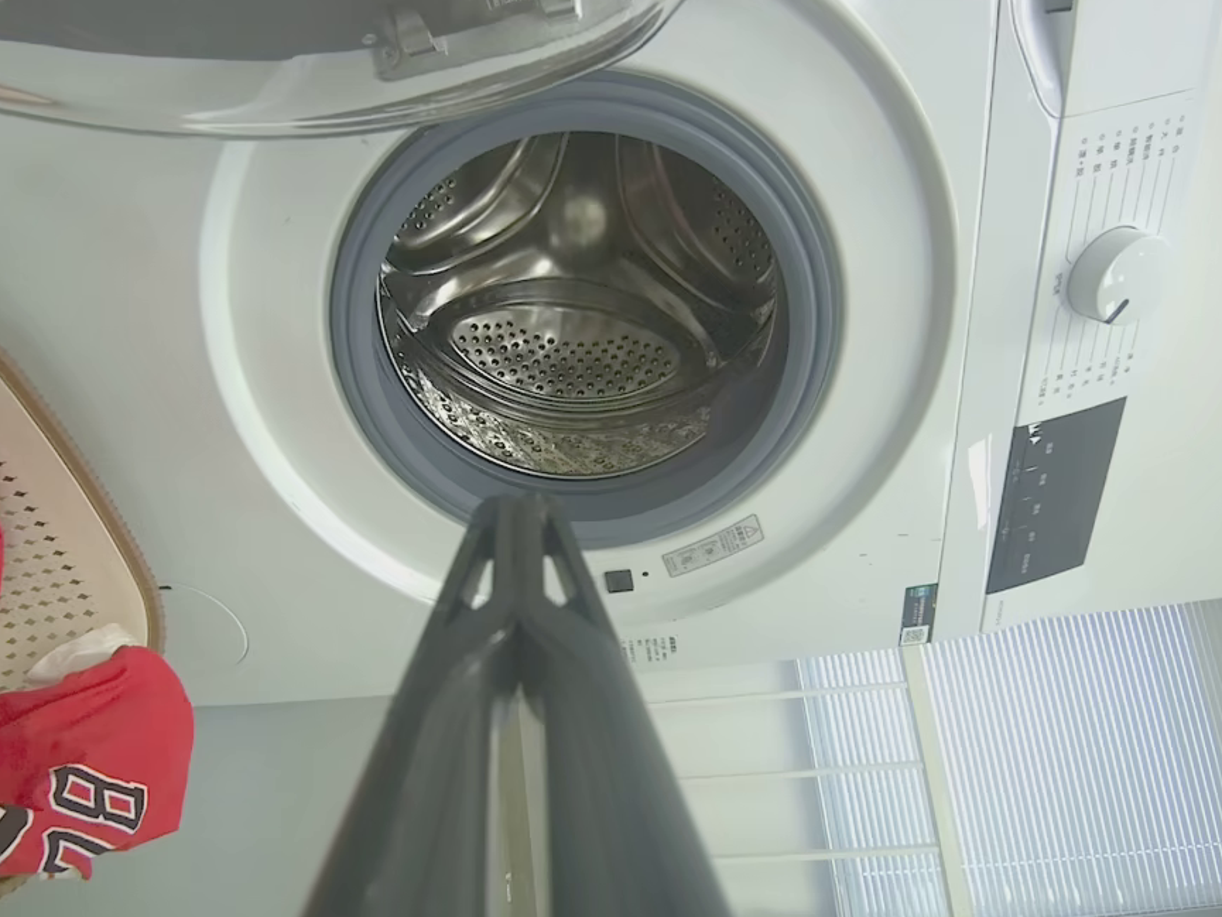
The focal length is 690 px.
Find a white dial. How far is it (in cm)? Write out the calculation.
Location: (1109, 271)
Edge pixels: (1104, 322), (1127, 226)
Apparent size = sqrt((1127 - 1104)^2 + (322 - 226)^2) = 99 px
Real size ≈ 5.7 cm
Depth = focal length * real size / apparent size = 690 * 5.7 / 99 = 39.7 cm
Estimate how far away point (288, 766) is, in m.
0.892
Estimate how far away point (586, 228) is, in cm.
80.2
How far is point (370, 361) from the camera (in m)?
0.491
